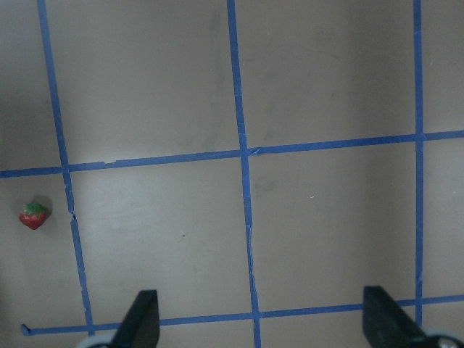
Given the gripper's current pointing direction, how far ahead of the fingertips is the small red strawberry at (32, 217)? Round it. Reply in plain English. The fingertips would come level with the small red strawberry at (32, 217) after a forward move of 11 inches.
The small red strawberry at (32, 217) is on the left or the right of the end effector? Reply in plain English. In the photo, the small red strawberry at (32, 217) is found to the left of the gripper.
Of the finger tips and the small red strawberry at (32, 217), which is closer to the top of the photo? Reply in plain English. The small red strawberry at (32, 217) is closer to the top edge than the finger tips.
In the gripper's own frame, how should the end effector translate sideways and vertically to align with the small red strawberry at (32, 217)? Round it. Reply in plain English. To center the small red strawberry at (32, 217) on the tool axis, the gripper moves 11 inches left and 1 inch down.
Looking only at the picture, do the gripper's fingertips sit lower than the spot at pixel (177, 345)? No.
